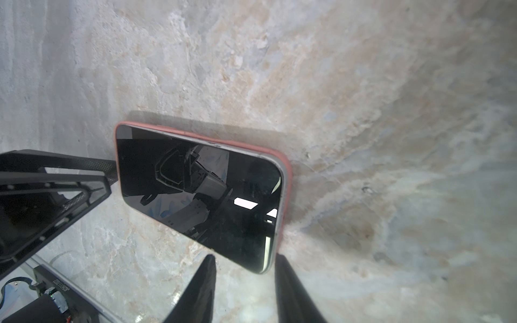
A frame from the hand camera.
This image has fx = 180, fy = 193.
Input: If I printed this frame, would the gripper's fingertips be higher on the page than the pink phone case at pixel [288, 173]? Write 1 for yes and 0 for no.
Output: 0.
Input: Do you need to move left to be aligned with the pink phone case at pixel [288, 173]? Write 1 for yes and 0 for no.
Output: 0
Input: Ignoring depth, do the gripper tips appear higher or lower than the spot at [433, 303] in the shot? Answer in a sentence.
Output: In the shot, the gripper tips appear higher than the spot at [433, 303].
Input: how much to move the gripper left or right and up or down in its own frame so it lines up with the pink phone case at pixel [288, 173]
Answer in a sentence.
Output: The gripper should go 26 mm right and 36 mm up.
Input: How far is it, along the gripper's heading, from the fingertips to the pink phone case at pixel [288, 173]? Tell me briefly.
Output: Estimated 27 mm.
